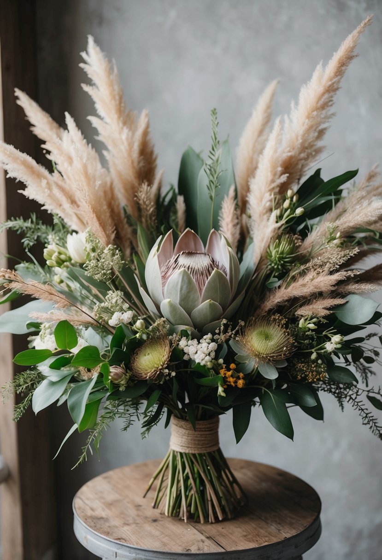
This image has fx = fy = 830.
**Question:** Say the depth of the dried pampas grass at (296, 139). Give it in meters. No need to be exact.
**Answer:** The depth is 1.12 meters.

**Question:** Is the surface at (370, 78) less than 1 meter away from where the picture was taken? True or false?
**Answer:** false

